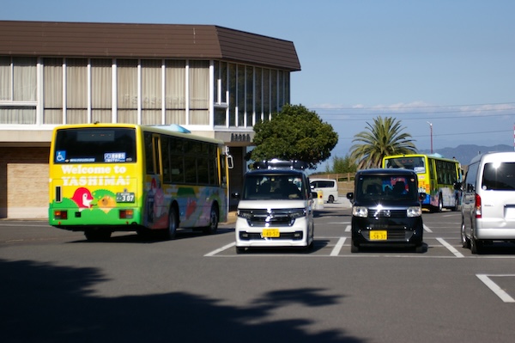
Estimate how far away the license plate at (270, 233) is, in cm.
2730.0
